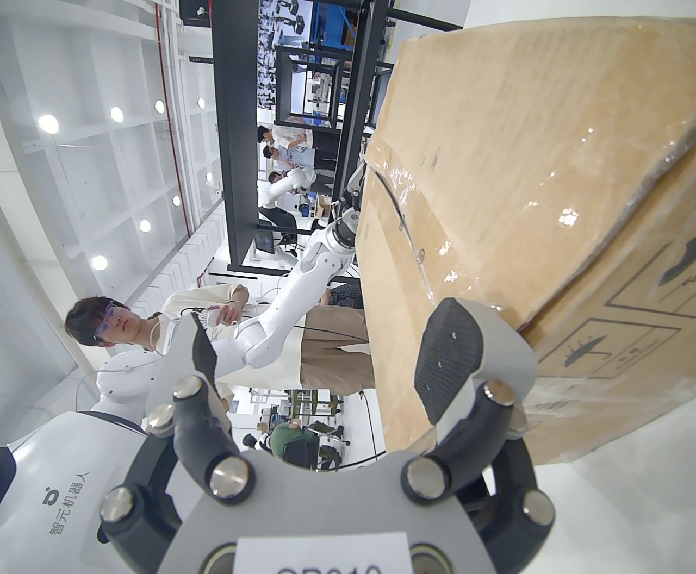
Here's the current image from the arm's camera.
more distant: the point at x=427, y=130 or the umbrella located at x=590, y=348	point at x=427, y=130
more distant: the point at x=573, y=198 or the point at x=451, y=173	point at x=451, y=173
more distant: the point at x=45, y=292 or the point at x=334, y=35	point at x=45, y=292
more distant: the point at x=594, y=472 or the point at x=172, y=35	point at x=172, y=35
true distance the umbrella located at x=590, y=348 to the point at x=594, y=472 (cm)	20
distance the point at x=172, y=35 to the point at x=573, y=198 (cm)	590
